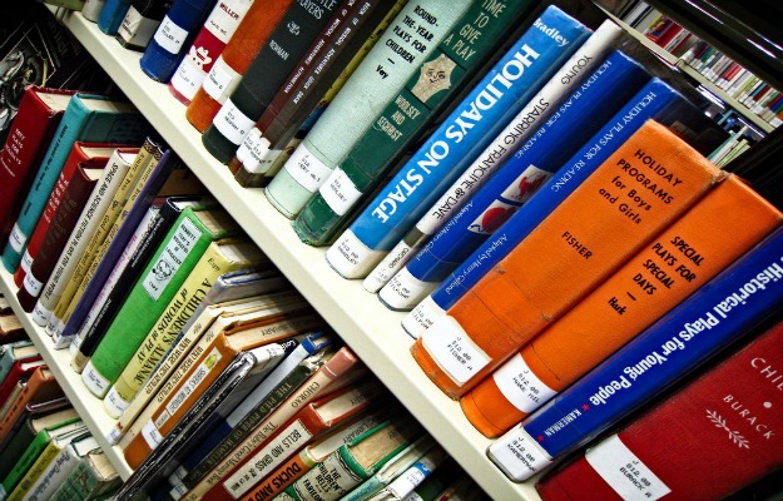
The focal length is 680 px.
the book spine seen at (x=625, y=304) width across = 3.7cm
the orange book seen at (x=566, y=256) real width = 5.2cm
the white spine label seen at (x=454, y=350) vs the book spine seen at (x=625, y=304) bigger = the book spine
distance the white spine label seen at (x=454, y=350) to the green book seen at (x=154, y=292) = 29.8cm
the green book seen at (x=154, y=292) width, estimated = 3.5cm
